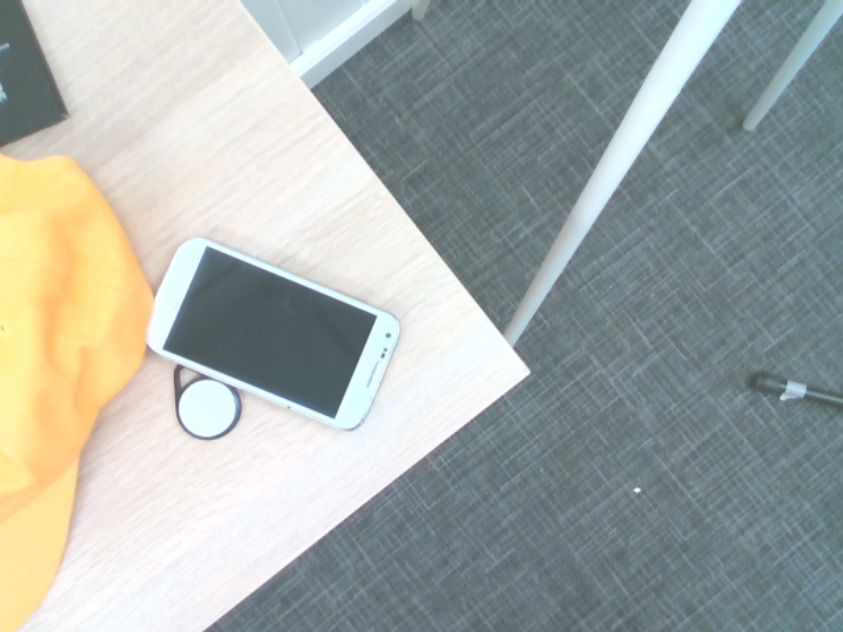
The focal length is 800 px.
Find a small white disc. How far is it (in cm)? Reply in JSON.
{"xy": [208, 411], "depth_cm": 42.9}
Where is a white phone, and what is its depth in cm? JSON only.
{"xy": [246, 323], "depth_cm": 42.8}
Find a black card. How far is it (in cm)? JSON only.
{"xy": [30, 99], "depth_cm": 43.0}
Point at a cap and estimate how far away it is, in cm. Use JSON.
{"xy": [74, 289], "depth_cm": 37.9}
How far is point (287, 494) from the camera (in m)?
0.430
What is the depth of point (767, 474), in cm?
113.4
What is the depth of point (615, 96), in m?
1.157
